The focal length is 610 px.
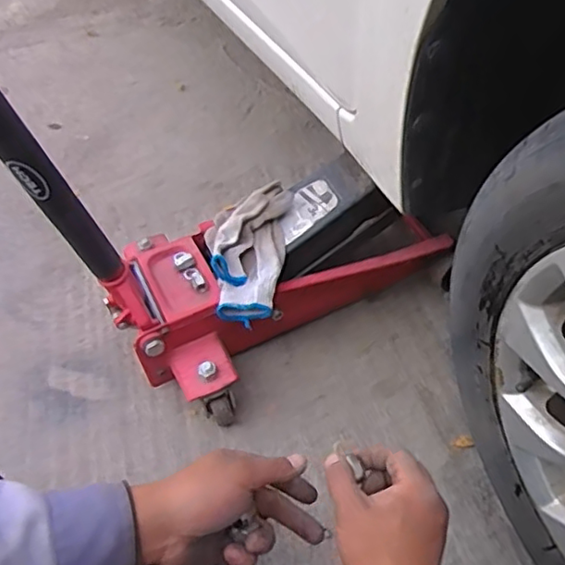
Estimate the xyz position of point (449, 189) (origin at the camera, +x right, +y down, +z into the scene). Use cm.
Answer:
(18.3, -10.2, 67.2)

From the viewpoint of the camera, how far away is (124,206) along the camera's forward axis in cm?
121.5

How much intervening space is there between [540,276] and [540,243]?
0.113 feet

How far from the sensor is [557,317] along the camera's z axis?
544 mm

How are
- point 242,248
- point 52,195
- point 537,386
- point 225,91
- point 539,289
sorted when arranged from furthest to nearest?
point 225,91 → point 242,248 → point 52,195 → point 537,386 → point 539,289

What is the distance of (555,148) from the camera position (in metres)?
0.445

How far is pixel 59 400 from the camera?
37.00 inches

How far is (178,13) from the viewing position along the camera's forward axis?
69.24 inches

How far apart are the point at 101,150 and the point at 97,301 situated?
1.416 ft

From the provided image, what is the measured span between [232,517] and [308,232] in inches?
19.75

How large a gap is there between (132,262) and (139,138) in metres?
0.515

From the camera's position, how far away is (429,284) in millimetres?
1006

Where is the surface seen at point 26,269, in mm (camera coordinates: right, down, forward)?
(-470, -24, 1126)

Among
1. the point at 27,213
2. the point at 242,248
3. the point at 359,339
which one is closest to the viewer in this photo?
the point at 242,248

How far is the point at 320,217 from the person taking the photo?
888mm

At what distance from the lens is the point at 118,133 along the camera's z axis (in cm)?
136.6

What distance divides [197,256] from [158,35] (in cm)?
99.7

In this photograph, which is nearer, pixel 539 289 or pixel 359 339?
pixel 539 289

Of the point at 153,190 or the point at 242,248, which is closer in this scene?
the point at 242,248

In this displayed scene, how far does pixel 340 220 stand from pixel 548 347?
40.9cm

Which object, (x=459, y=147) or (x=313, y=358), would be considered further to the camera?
(x=313, y=358)

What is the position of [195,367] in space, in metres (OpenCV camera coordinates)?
(-0.118, 0.116, 0.836)

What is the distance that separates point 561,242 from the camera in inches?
18.81
